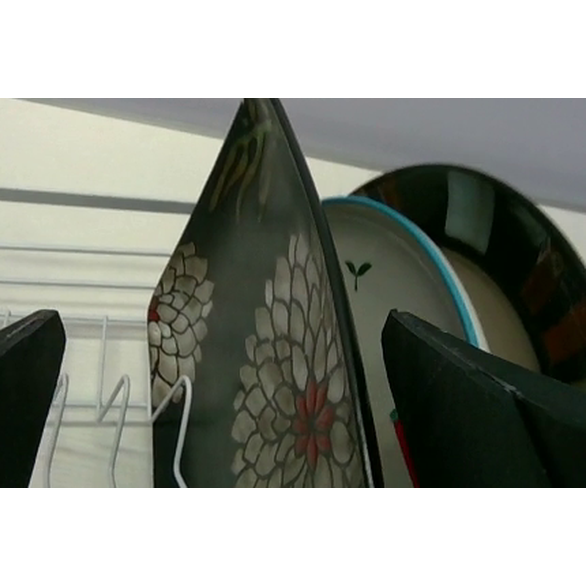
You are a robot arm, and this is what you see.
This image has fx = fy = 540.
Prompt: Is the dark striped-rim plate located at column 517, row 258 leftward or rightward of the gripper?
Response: right

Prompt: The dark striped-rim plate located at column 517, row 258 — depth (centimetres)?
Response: 18.4

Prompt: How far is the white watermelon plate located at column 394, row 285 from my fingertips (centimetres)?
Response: 8.0

